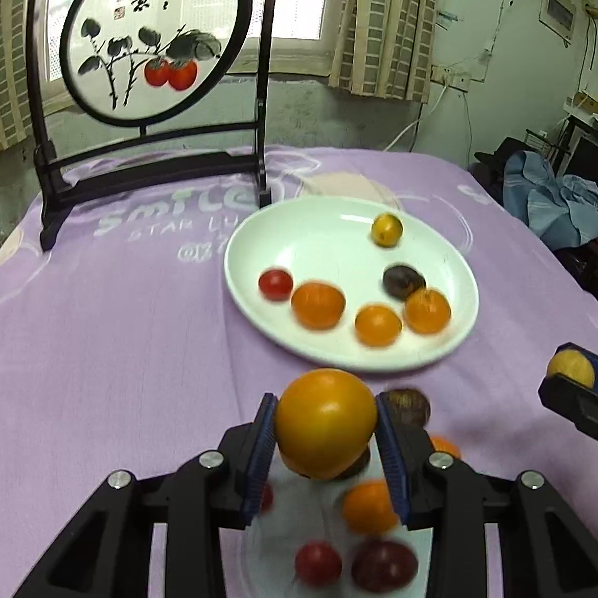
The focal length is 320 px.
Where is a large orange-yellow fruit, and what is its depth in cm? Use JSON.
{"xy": [324, 423], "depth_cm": 9.7}
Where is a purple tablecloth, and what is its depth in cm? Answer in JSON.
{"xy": [94, 329], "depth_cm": 23.8}
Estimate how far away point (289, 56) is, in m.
0.723
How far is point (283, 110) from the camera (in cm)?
86.6
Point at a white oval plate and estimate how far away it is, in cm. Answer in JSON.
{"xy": [324, 242], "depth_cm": 35.4}
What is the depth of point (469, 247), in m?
0.384
